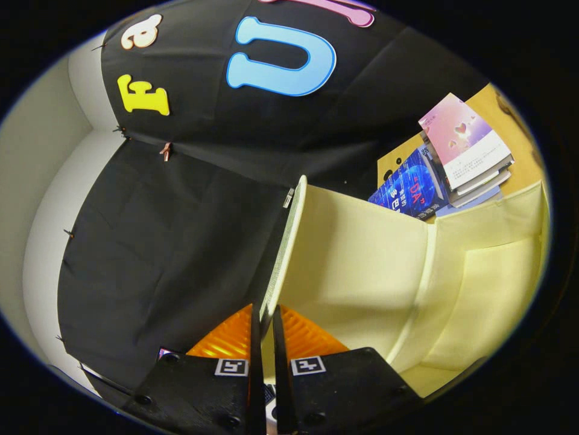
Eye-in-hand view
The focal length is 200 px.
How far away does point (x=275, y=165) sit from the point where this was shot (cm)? About 92.0 centimetres
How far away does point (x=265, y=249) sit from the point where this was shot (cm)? About 86.7 centimetres
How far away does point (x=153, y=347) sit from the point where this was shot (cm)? About 53.4 centimetres
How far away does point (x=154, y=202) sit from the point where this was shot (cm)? About 82.0 centimetres
